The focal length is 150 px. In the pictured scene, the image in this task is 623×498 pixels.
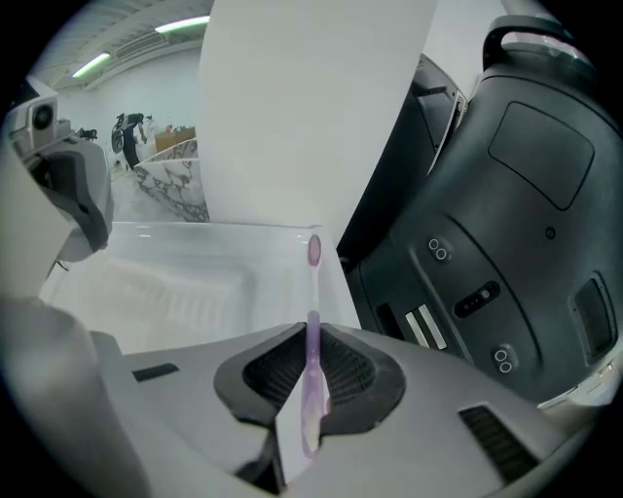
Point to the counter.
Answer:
(225,230)

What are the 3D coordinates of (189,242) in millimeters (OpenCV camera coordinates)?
(-185, -10, 183)

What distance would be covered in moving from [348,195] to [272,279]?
17.0cm

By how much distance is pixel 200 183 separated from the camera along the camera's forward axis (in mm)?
401

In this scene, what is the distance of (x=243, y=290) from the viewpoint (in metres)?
0.191

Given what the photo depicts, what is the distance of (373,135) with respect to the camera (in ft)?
0.504

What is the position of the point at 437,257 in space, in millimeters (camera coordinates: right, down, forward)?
(239, 15, 233)

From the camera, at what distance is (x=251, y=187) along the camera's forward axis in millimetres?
183

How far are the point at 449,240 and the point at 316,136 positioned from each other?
0.278 metres

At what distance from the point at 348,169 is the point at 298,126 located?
0.283 feet

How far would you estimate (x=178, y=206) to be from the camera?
43.6 cm

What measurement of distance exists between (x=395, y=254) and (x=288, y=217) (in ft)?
0.906

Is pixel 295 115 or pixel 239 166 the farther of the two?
pixel 239 166

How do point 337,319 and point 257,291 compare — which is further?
point 257,291

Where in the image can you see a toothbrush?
[313, 291]

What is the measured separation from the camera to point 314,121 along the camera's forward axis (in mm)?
135

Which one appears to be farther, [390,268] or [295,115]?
[390,268]

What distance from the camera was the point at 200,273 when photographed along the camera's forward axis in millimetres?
184

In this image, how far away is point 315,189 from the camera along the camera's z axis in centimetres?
20.3
